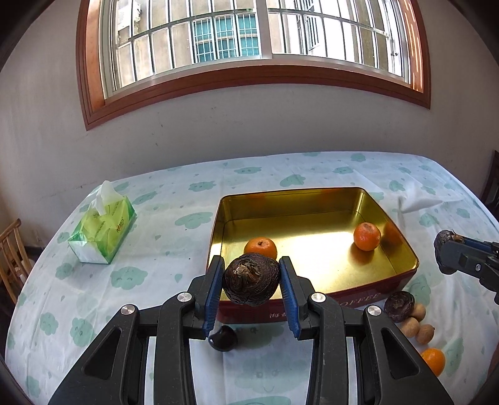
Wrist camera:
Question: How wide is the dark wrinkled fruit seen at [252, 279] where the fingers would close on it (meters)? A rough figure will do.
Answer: That'd be about 0.03 metres.

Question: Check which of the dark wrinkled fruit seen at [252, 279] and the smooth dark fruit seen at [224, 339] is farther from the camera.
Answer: The smooth dark fruit is more distant.

